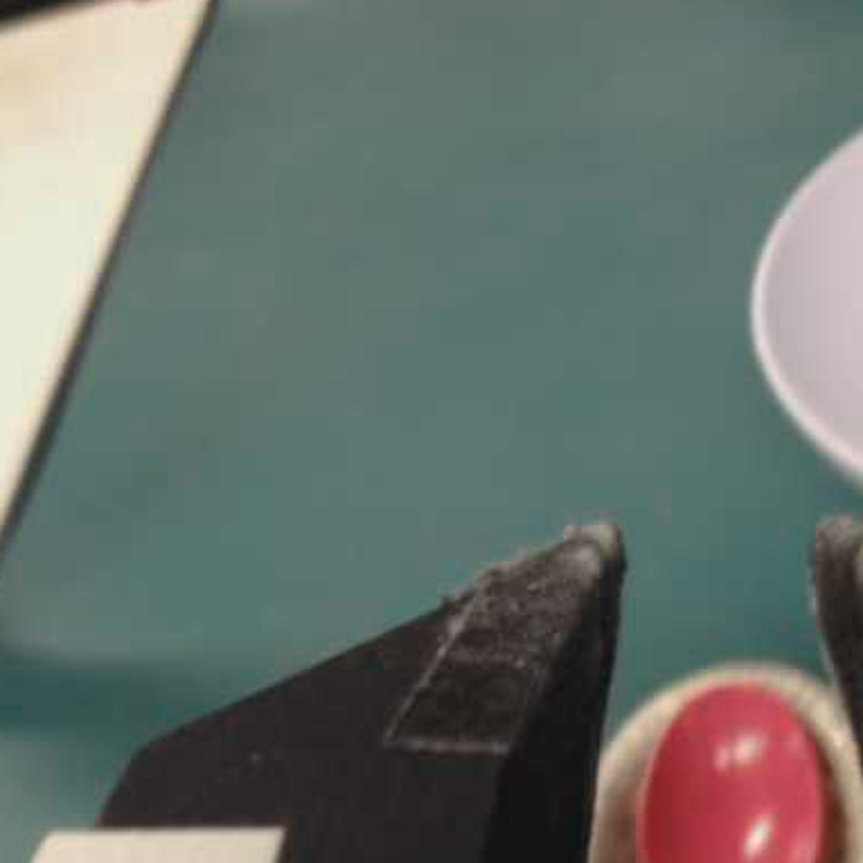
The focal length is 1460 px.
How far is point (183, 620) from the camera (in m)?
0.406
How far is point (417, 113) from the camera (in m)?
0.556
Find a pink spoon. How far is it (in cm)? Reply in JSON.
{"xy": [733, 837], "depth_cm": 28.8}
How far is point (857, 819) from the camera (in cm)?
28.3
